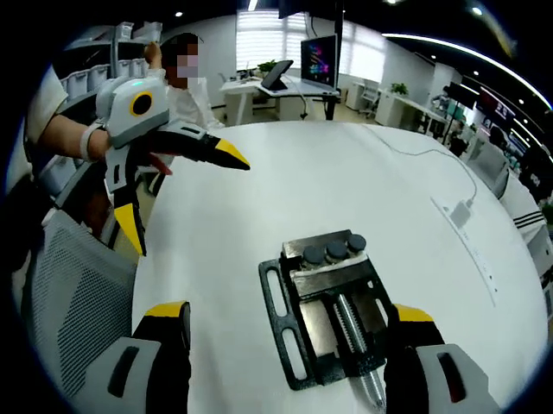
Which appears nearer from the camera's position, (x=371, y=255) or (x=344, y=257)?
(x=344, y=257)

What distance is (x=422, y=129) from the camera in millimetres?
2770

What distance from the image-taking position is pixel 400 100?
243.6 centimetres

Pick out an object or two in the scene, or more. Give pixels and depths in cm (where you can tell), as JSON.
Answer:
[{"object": "monitor", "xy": [319, 59]}, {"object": "dark stopper", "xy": [335, 250], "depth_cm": 15.6}]

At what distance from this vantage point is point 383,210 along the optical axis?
281mm

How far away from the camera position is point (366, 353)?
0.113 metres

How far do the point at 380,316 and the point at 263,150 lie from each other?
397mm

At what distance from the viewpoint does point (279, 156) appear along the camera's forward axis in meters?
0.388

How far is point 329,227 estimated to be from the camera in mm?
254

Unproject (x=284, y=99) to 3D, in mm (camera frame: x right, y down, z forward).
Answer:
(7, -1884, 2461)

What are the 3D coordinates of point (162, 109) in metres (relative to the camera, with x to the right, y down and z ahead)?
(-0.138, -0.124, 0.147)

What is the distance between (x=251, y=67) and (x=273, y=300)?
4.405 meters

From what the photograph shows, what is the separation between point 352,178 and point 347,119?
3381 millimetres

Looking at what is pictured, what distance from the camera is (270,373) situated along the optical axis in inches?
5.02

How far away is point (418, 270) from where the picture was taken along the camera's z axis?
20.2cm

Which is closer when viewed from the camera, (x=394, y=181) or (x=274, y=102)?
(x=394, y=181)

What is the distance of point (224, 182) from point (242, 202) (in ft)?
0.229

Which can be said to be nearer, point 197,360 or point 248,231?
point 197,360
